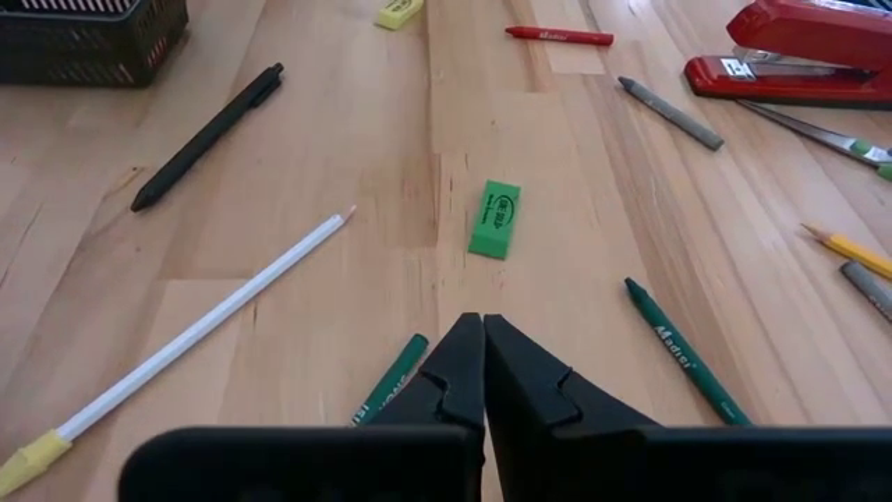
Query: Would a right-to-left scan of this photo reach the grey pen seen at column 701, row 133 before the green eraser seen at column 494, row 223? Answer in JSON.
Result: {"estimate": "yes"}
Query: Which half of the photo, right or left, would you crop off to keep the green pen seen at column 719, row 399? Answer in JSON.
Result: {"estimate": "left"}
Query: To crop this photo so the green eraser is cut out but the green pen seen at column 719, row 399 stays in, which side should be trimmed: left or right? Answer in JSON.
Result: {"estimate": "left"}
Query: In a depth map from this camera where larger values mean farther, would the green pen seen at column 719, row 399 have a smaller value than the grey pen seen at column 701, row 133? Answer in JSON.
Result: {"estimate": "yes"}
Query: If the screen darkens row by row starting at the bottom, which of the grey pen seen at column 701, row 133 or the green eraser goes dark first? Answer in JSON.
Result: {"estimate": "the green eraser"}
